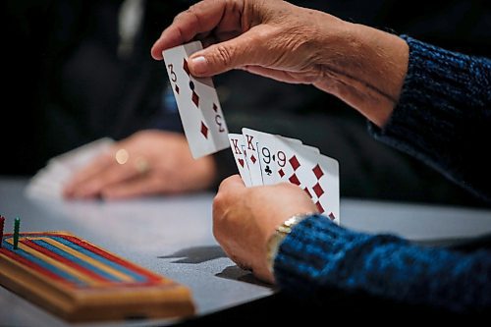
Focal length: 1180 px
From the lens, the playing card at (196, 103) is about 38 inches away.
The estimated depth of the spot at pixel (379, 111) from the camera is 41 inches.
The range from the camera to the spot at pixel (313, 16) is 38 inches.
